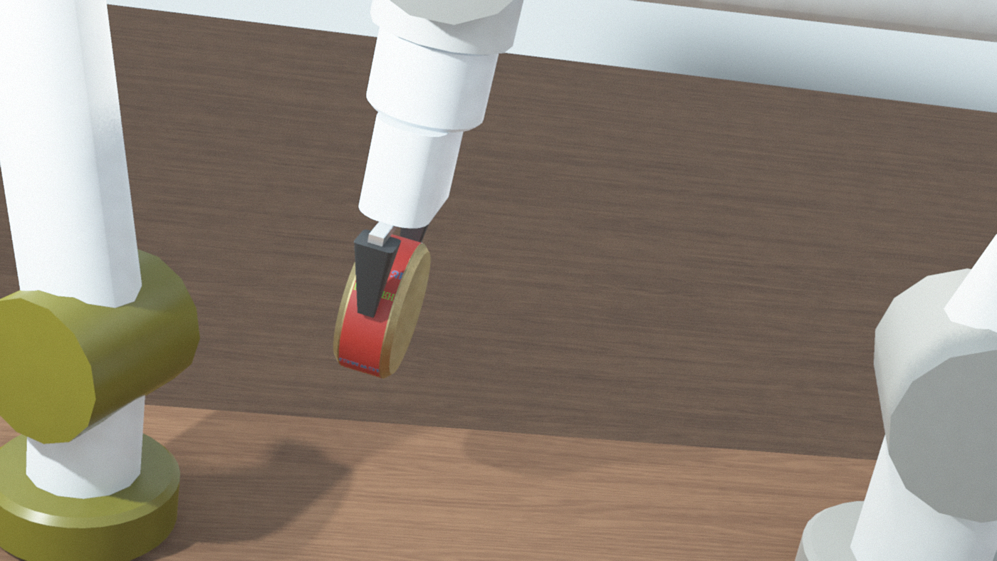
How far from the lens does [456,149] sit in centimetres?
81.9

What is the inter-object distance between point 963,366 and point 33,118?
49.6cm

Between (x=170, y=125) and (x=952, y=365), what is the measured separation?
3.465 m

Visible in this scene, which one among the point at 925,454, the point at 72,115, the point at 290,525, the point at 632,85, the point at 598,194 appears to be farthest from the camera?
the point at 632,85

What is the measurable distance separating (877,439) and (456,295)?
0.984m

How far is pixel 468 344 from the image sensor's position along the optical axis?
9.935ft

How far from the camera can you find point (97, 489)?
78.6cm

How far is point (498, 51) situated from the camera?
2.497 ft

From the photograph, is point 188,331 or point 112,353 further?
point 188,331

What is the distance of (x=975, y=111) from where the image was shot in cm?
554.5

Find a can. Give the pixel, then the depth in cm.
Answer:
(392,317), 80.9 cm

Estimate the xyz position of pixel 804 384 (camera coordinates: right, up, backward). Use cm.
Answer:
(67.4, -23.0, -310.7)

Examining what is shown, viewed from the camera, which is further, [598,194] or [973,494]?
[598,194]

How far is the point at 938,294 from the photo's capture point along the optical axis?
0.818m

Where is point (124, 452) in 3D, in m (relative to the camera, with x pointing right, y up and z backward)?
(-0.209, -0.096, -0.789)

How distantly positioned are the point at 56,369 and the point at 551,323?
8.141 feet

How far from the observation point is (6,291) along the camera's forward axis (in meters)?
2.920

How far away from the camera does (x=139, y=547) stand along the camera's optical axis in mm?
793
